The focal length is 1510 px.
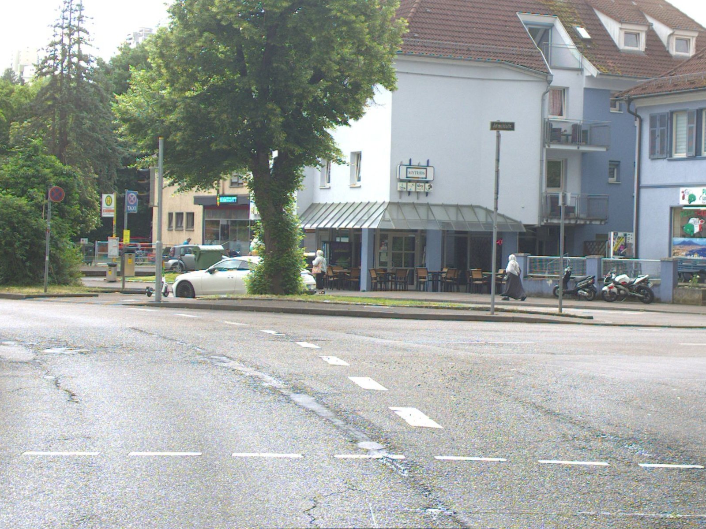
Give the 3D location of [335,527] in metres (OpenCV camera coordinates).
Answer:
(-0.09, 1.37, 7.93)

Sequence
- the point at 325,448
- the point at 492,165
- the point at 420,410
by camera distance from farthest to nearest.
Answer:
the point at 492,165
the point at 420,410
the point at 325,448

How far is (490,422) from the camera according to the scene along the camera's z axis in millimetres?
12993

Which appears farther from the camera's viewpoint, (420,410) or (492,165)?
(492,165)

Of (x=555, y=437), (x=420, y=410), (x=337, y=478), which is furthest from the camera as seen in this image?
(x=420, y=410)

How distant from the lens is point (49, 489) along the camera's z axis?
9.07m

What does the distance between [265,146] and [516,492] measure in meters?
29.9

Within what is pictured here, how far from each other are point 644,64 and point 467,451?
5198cm

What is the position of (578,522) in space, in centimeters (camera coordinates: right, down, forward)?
(124, 141, 833)

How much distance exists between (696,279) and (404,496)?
4444 centimetres

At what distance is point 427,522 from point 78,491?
7.02 ft

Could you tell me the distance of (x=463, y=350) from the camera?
2238 centimetres

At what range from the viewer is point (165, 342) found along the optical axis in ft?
70.6

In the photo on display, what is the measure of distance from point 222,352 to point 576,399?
20.6 feet

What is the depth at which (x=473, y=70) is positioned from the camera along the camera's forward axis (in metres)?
57.4

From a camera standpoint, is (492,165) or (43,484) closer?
(43,484)

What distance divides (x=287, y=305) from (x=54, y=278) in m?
12.5

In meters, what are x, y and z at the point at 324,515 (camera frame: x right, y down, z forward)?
(-0.16, 1.39, 8.41)

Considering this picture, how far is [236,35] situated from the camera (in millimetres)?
36376

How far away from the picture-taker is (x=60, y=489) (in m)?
9.16

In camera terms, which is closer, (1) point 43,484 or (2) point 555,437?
(1) point 43,484

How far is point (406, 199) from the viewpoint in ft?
185

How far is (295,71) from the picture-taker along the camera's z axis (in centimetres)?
3704
